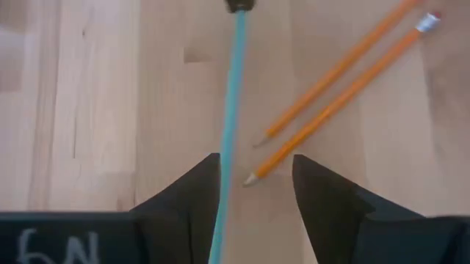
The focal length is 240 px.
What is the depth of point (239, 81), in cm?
19.8
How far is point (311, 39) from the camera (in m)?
0.19
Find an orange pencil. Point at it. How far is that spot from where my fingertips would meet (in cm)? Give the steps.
Where the fingertips would meet: pixel (256, 172), depth: about 10.9 cm
Orange pencil: pixel (428, 23), depth: about 16.9 cm
Forward = object depth - fingertip depth = 16.9 - 10.9 = 6.0 cm
Right of the fingertips: about 12.9 cm
Down from the fingertips: about -9.7 cm
Total distance = sqrt(forward^2 + right^2 + down^2) = sqrt(6.0^2 + 12.9^2 + (-9.7)^2) = 17.2 cm
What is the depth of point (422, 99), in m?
0.17
